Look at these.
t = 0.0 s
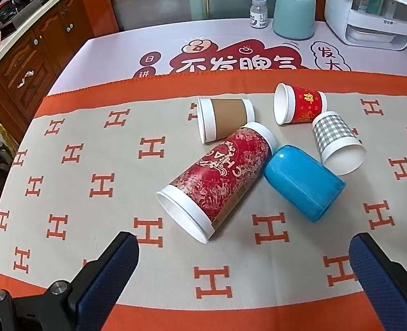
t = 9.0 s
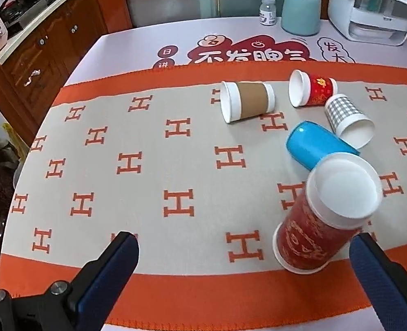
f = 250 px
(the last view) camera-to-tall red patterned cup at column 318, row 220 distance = 19.8 cm
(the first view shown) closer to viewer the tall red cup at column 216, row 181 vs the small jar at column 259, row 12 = the tall red cup
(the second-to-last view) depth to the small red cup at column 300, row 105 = 40.0 cm
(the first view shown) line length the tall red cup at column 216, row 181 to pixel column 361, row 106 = 38.1 cm
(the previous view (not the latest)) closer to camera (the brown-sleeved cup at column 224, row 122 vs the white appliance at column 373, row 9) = the brown-sleeved cup
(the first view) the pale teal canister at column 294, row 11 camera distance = 54.3 cm
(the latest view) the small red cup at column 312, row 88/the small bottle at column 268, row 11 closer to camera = the small red cup
